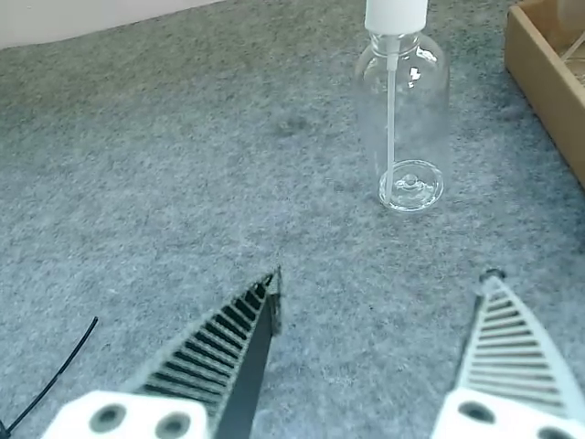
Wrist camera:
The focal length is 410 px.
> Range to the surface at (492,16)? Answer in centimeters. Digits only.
30.4
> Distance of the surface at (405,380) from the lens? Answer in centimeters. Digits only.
18.8
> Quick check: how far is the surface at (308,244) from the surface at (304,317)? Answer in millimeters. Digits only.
44
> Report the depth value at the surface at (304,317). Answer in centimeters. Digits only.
21.7
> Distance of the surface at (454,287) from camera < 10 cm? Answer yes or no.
No
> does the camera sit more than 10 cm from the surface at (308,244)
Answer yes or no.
Yes
